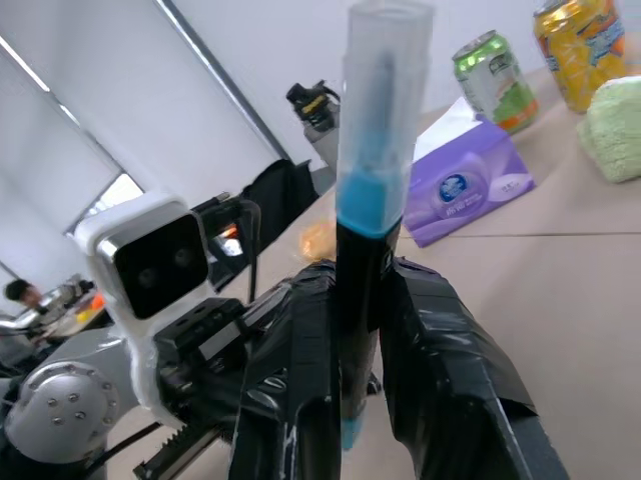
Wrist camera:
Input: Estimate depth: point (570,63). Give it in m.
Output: ~0.360 m
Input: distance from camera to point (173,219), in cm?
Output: ~17.0 cm
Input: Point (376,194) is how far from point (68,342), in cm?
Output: ~25.4 cm
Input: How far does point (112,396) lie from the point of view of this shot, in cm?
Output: ~23.4 cm
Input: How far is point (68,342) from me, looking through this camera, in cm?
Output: ~24.6 cm
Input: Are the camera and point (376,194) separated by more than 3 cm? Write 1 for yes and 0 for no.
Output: 1
